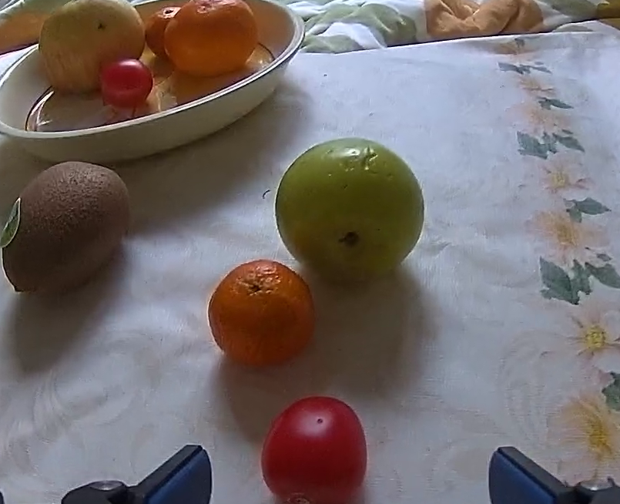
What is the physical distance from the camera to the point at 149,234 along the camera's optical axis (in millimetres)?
245

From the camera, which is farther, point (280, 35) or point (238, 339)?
point (280, 35)

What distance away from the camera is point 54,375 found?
193 millimetres

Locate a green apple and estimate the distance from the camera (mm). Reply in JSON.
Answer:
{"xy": [350, 222], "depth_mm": 191}

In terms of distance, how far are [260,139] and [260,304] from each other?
0.448ft

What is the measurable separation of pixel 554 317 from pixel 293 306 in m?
0.096

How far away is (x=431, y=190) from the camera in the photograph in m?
0.253

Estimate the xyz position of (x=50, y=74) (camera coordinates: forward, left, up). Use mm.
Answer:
(328, 165, 116)

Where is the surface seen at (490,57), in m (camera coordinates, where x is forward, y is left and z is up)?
(0.360, -0.119, 0.134)

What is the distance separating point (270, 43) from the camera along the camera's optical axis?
1.128 feet

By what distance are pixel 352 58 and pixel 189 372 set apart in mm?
247

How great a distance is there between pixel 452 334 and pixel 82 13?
0.284m

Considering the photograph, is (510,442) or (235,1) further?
(235,1)

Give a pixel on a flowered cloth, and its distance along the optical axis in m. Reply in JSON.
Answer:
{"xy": [492, 339], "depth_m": 0.192}

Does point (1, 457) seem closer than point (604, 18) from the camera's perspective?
Yes

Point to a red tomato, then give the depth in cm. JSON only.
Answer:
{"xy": [313, 451], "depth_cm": 12.4}

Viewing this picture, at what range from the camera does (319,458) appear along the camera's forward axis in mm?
123

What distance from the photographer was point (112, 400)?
185 millimetres

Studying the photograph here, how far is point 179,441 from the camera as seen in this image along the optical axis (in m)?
0.172

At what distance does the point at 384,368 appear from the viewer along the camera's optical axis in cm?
18.7
